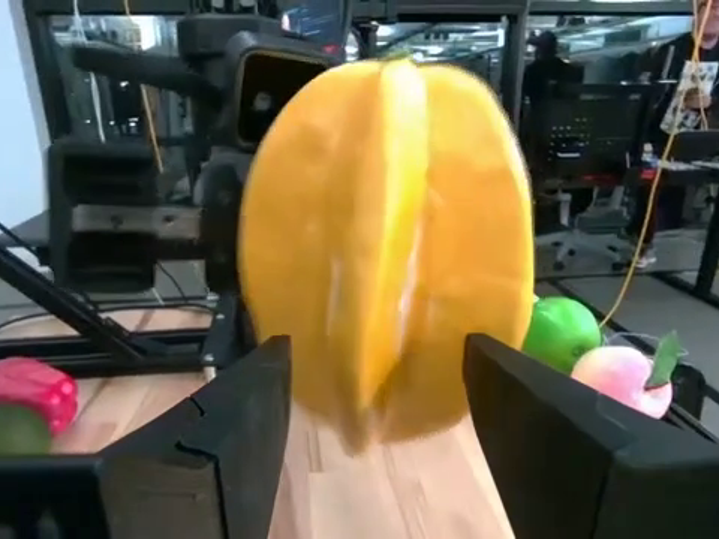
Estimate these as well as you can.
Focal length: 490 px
Along the viewing direction, how far away is the point at x=644, y=108? Measure in m. Just the number.
2.14
Report the point-to-point distance between the point at x=559, y=93 and the point at x=204, y=391. Measure in m. Just the number.
2.29
Is it the point at x=712, y=222 or the point at x=486, y=396 that's farther from the camera?
point at x=712, y=222
Between the point at x=14, y=107 and the point at x=204, y=391, which is nearer the lens?
point at x=204, y=391
